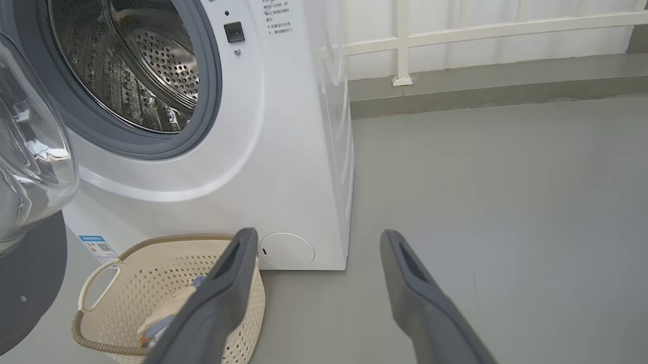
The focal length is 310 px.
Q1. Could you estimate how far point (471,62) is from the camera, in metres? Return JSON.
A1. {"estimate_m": 1.222}

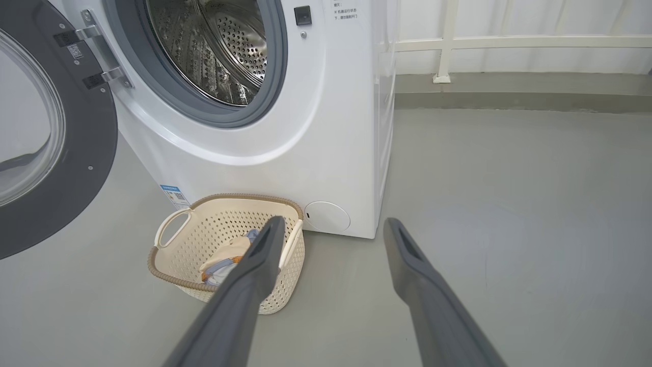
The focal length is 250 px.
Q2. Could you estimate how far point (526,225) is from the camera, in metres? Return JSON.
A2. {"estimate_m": 0.552}

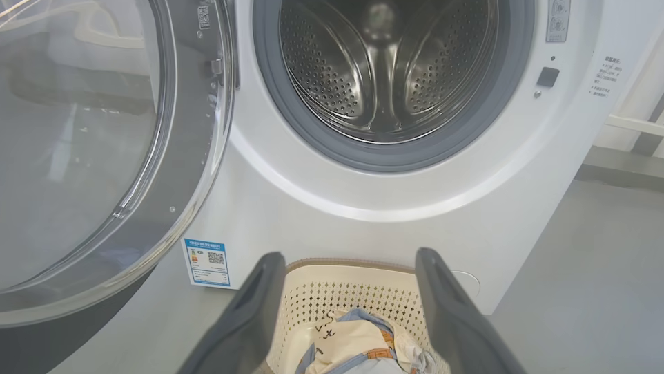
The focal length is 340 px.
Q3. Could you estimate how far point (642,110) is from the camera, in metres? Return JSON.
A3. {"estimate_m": 1.203}

